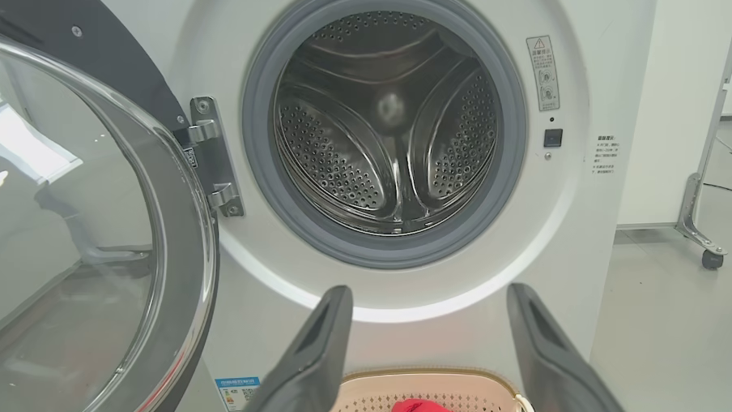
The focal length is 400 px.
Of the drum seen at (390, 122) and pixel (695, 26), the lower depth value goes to the drum seen at (390, 122).
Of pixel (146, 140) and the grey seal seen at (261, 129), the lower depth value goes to pixel (146, 140).
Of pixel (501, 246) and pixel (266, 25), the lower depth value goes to pixel (266, 25).
